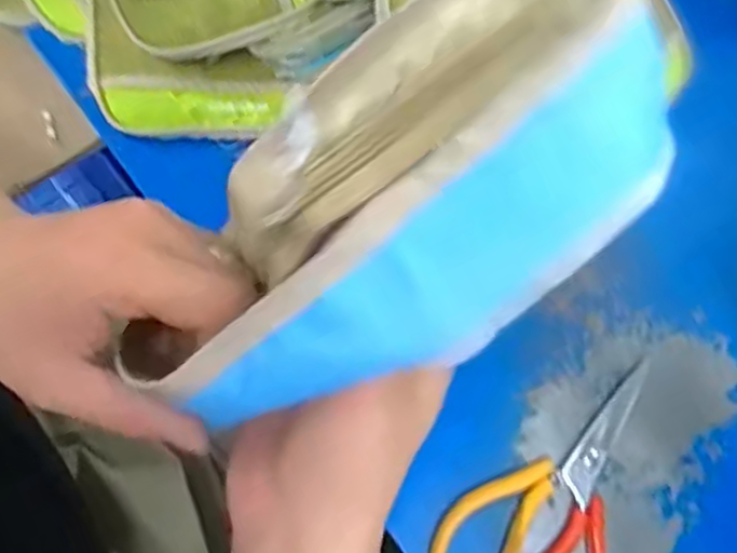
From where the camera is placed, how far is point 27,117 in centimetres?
52.2

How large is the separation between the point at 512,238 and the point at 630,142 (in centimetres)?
4.8

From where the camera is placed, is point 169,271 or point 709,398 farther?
point 709,398

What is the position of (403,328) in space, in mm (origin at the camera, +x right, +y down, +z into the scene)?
(11, 16, 233)

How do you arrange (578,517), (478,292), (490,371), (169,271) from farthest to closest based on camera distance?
(490,371) > (578,517) > (169,271) > (478,292)

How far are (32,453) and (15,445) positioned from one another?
0.037ft

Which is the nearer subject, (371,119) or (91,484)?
(371,119)

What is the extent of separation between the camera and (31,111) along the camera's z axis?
0.52m

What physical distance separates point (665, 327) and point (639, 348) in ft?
0.07

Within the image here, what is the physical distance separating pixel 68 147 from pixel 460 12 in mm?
344

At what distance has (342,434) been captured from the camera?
10.30 inches

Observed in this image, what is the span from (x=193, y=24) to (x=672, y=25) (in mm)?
319

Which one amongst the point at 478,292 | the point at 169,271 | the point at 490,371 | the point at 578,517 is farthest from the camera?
the point at 490,371

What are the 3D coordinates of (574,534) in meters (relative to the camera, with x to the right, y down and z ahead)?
(0.124, 0.152, 0.451)

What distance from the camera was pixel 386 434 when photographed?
266 mm

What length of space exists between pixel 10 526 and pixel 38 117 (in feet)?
0.88

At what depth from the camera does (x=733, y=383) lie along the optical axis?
46.8cm

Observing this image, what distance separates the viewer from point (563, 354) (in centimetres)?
48.2

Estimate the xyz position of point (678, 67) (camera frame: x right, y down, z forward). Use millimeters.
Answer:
(212, -143, 481)

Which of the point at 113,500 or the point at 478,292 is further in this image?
the point at 113,500

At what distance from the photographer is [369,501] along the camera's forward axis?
265mm

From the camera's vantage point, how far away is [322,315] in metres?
0.24

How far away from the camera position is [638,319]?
0.48m
